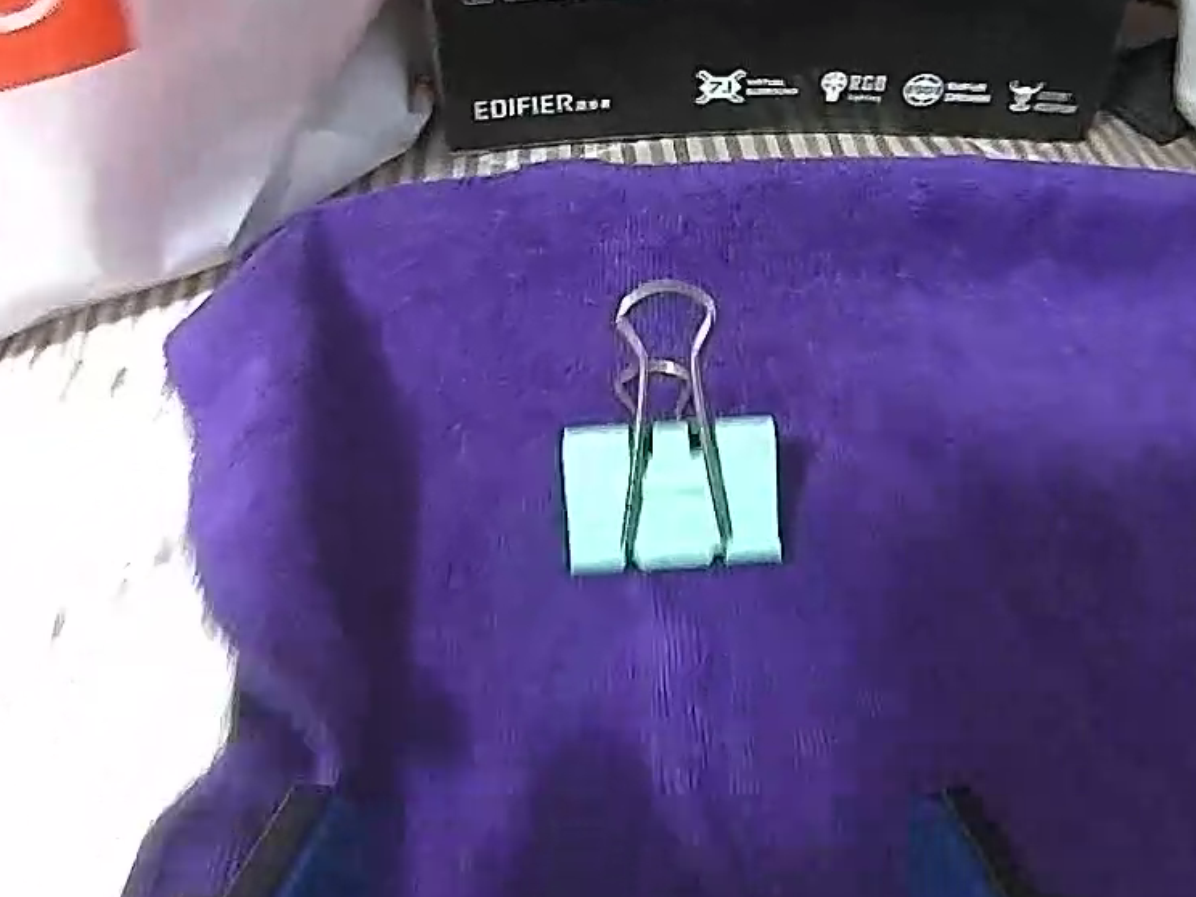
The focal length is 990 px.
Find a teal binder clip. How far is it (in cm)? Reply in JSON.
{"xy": [655, 494], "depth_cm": 19.1}
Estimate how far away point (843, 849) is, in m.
0.165
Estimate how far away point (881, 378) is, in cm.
22.3
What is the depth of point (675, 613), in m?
0.190
